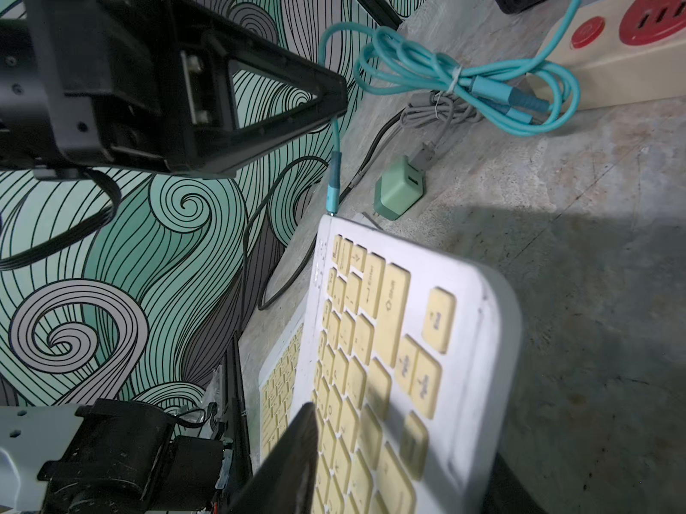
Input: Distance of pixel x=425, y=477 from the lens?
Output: 2.5 in
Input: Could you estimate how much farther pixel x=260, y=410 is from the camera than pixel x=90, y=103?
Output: 9.6 in
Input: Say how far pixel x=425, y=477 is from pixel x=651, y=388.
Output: 3.7 in
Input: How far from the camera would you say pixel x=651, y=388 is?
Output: 3.5 in
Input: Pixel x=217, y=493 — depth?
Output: 12.6 in
